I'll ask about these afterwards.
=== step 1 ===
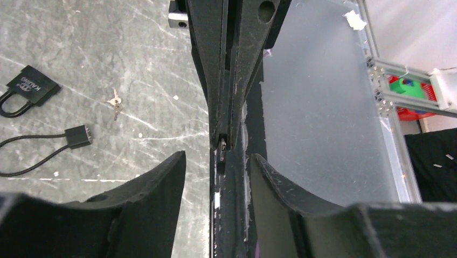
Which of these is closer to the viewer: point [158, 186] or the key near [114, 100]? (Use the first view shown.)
Point [158, 186].
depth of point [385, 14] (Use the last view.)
1.039 metres.
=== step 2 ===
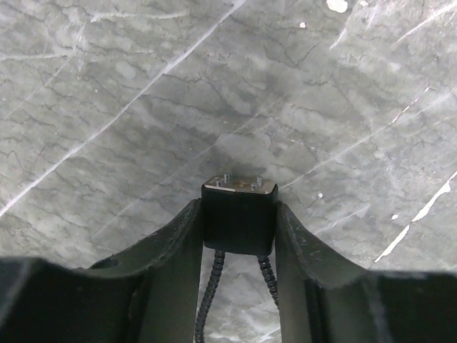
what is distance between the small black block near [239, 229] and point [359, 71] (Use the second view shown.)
0.086 metres.
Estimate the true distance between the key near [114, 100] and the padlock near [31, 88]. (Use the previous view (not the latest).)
0.123 metres.
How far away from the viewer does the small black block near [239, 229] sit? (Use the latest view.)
0.140 metres.
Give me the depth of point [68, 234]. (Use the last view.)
0.186 metres.
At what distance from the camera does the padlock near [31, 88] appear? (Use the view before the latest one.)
0.373 metres.
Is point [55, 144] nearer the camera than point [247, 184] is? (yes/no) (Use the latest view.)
No.
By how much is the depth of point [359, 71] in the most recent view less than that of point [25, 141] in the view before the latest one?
0.245 metres.
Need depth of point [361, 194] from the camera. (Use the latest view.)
0.139 metres.
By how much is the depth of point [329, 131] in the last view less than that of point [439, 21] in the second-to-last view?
0.936 metres.
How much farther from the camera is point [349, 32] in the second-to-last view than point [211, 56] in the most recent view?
0.623 metres.
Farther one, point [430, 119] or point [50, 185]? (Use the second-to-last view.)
Point [430, 119].
